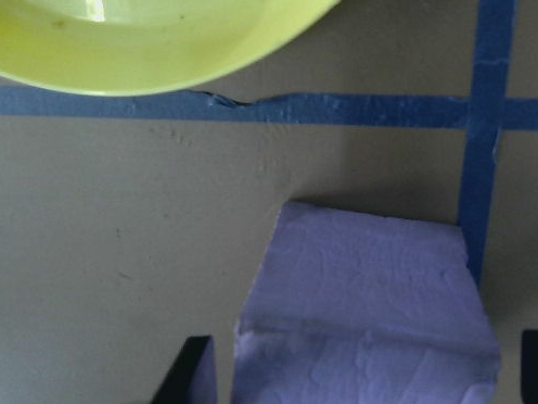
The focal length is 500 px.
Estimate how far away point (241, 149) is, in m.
0.160
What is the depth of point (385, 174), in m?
0.158
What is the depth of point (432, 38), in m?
0.140
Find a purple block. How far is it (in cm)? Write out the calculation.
Location: (363, 325)
Edge pixels: (243, 310), (482, 310)
Size in pixels = 482 - 243 = 239 px
Real size ~ 5.8 cm
Distance = focal length * real size / size in pixels = 500 * 5.8 / 239 = 12.1 cm
